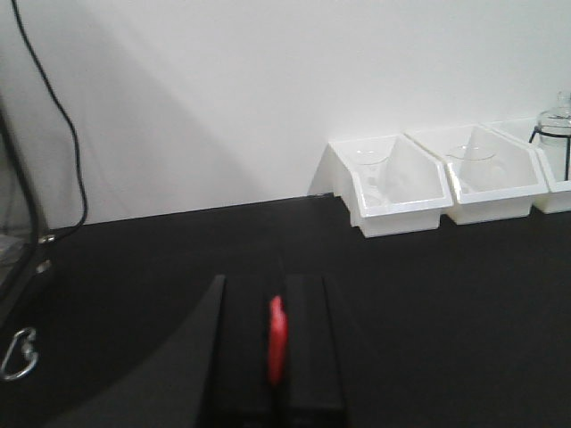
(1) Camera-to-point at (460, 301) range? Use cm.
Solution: 58.1
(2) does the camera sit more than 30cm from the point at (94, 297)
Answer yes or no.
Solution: yes
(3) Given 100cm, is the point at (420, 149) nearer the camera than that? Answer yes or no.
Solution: yes
